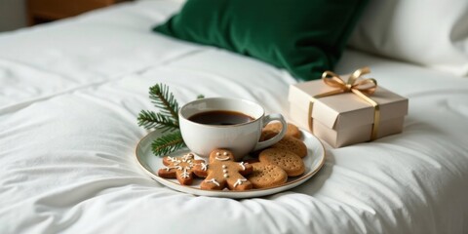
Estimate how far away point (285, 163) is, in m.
0.726
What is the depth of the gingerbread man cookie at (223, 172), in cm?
68.8
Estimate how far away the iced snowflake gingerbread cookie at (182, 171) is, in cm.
70.3
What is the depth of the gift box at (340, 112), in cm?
85.6
